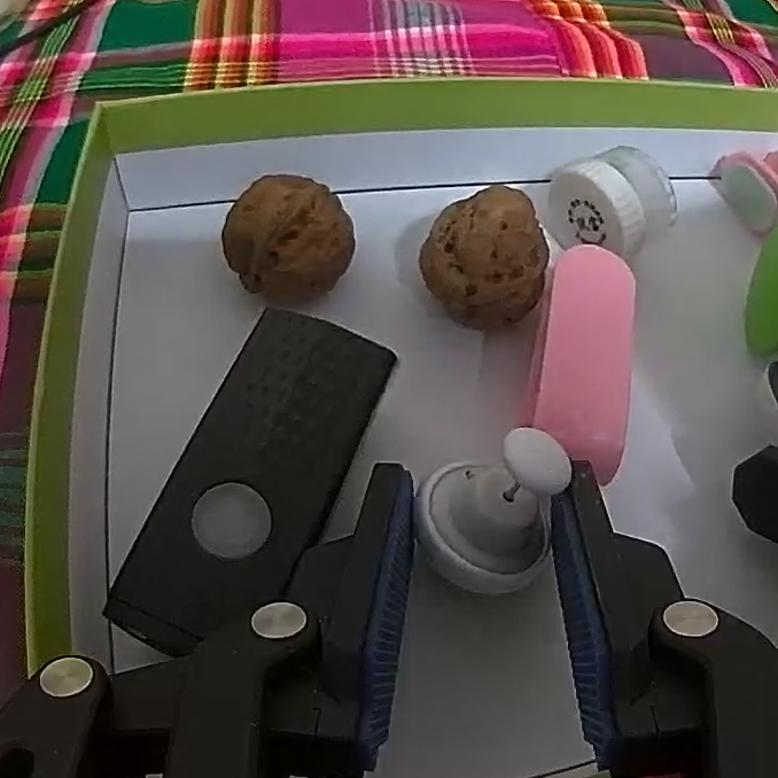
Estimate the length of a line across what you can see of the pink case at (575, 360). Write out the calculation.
Actual size: about 1.9 cm
Edges: (533, 354), (631, 370)
Apparent size = sqrt((631 - 533)^2 + (370 - 354)^2) = 99 px
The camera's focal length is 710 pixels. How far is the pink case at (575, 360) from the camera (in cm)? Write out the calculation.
Depth = focal length * actual size / apparent size = 710 * 1.9 / 99 = 13.6 cm
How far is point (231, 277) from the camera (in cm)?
15.6
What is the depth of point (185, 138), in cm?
15.0
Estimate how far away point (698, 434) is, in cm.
15.1
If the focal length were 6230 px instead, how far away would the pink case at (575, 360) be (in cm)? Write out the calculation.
Depth = focal length * actual size / apparent size = 6230 * 1.9 / 99 = 119.6 cm
